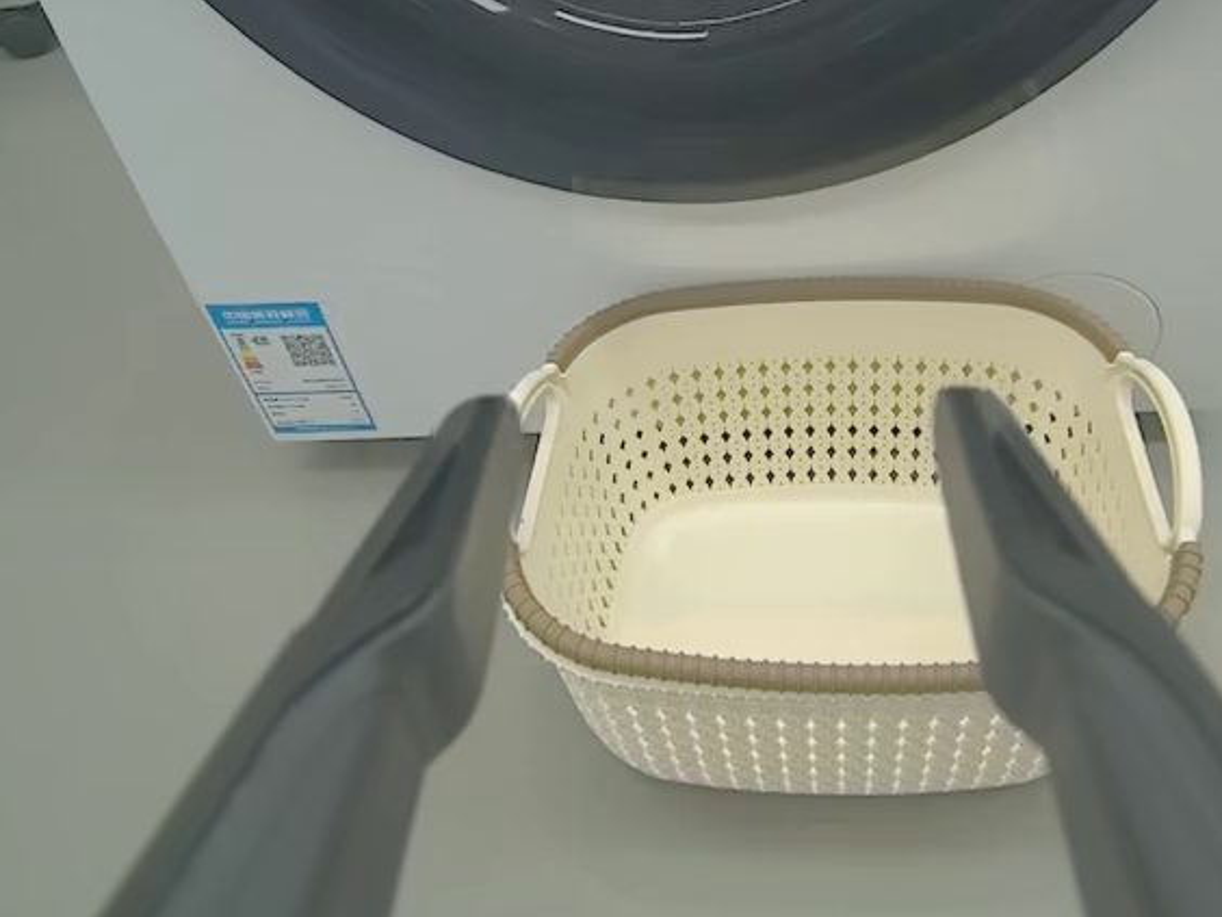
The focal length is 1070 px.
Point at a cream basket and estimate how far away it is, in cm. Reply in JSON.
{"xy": [735, 579], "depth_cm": 57.5}
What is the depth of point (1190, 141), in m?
0.484
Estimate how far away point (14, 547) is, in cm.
62.8
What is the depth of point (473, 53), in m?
0.422
